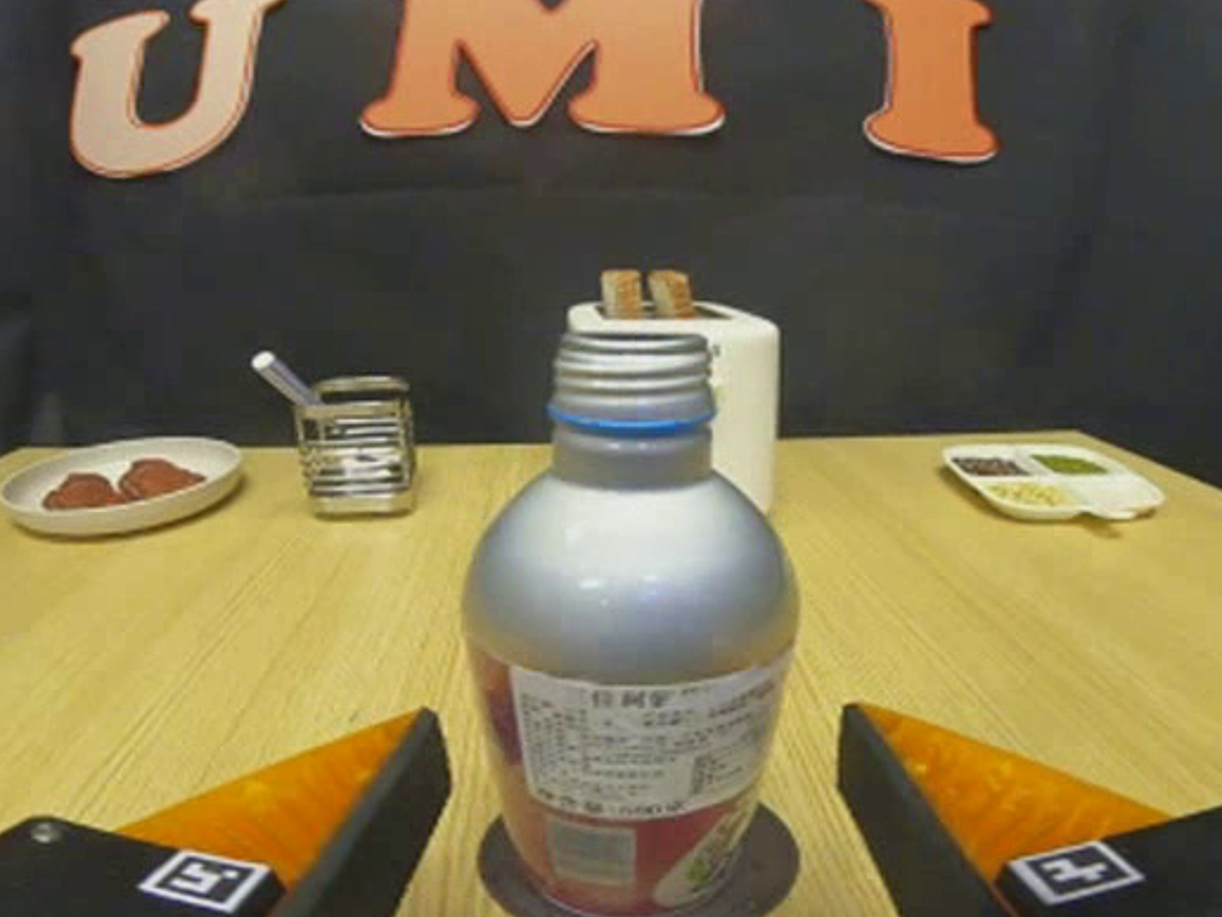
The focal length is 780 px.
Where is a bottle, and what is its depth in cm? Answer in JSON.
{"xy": [628, 626], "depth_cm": 14.0}
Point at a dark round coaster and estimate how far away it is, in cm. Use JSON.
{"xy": [742, 903], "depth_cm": 19.3}
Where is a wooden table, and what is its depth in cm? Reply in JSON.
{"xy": [34, 664], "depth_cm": 29.4}
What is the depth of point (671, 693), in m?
0.14
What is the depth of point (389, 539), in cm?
49.9
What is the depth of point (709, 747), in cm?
15.2
